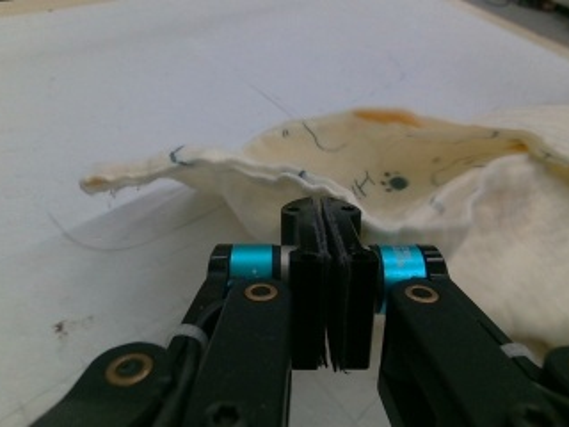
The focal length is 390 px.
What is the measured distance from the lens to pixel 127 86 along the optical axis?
234 millimetres

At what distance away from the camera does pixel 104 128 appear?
0.673 feet

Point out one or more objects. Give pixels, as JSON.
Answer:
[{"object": "cloth", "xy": [527, 233]}]

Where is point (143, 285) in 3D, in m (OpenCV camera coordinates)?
(-0.055, 0.028, 0.148)

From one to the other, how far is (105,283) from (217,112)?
0.409 ft

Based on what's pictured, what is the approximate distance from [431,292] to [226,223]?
11.7 centimetres

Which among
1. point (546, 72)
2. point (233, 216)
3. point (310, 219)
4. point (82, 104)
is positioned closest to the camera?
point (310, 219)

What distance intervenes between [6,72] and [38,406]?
20.1 centimetres

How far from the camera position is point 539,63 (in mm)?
374

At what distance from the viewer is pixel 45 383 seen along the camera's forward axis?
0.395 ft

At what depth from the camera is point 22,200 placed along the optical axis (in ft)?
0.543

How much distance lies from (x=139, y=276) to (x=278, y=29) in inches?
10.05

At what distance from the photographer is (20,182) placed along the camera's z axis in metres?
0.172

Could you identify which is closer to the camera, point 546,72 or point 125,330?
point 125,330

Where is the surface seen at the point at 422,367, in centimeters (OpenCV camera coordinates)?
(2.1, 2.4, 6.0)

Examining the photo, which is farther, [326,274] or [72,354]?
[72,354]

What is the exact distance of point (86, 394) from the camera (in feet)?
0.165

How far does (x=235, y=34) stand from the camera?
0.997 feet
